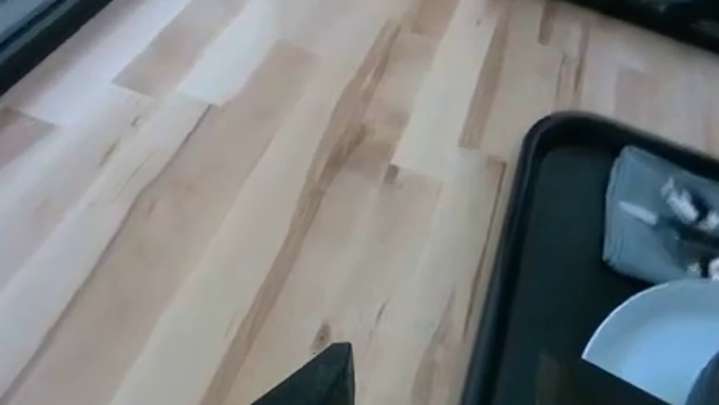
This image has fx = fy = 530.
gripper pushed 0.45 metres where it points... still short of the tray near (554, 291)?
No
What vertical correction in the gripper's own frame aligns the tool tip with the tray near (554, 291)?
0.082 metres down
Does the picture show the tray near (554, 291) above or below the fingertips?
Above
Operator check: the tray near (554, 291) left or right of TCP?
Right
